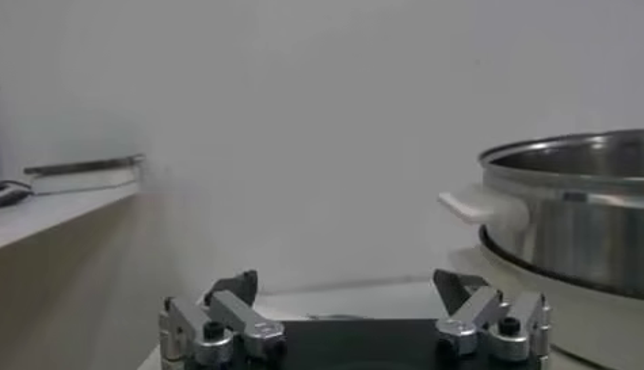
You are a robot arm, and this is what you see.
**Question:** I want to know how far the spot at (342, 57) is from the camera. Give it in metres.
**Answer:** Approx. 0.653 metres.

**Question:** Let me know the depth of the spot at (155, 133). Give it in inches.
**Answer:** Approx. 27.4 inches.

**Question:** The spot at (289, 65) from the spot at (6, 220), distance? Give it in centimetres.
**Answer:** Approx. 40.7 centimetres.

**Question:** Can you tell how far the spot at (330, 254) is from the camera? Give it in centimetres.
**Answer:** Approx. 71.2 centimetres.

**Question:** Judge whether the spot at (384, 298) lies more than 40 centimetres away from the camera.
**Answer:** Yes.

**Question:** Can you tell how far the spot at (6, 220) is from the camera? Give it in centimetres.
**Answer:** Approx. 48.5 centimetres.

